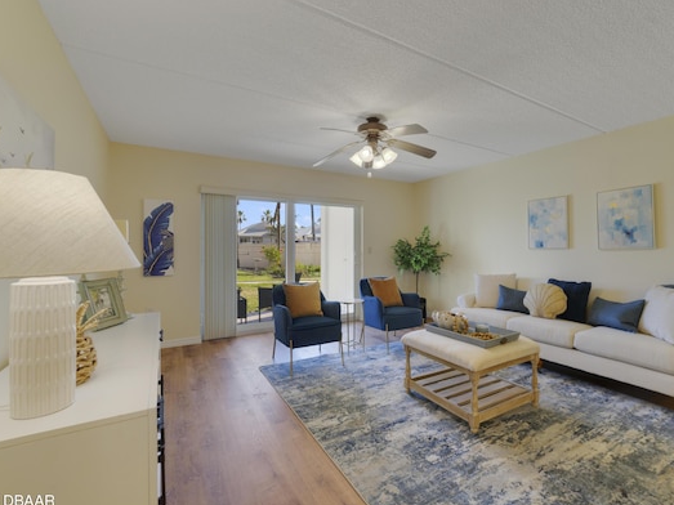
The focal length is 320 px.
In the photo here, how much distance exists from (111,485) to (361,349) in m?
3.25

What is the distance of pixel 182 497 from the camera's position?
175 centimetres

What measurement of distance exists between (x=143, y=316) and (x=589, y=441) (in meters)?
3.34

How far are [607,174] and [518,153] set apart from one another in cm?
111

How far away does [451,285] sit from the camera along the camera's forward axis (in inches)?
209

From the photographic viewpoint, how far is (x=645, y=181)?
2991mm

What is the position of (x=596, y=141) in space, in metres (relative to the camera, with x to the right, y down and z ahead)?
(2.98, -1.28, 3.38)

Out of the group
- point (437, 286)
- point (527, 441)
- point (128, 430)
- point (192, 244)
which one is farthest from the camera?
point (437, 286)

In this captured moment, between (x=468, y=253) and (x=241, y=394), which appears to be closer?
(x=241, y=394)

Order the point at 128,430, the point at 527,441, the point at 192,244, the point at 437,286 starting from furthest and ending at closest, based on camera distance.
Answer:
1. the point at 437,286
2. the point at 192,244
3. the point at 527,441
4. the point at 128,430

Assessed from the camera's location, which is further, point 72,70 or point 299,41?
point 72,70

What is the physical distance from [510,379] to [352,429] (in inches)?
67.6

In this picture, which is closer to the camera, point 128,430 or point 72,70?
point 128,430

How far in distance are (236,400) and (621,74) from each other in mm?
3975

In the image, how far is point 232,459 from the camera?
2.04 metres

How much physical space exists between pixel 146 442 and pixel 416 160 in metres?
4.33

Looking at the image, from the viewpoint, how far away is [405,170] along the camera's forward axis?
203 inches

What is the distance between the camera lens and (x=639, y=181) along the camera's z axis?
303cm

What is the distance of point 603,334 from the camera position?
104 inches

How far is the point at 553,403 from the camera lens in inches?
97.7

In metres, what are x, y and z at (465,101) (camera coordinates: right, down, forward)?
(1.14, -1.33, 2.70)

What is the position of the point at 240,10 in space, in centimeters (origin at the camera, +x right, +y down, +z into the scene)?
(-52, -133, 181)

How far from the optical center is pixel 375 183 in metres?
5.78
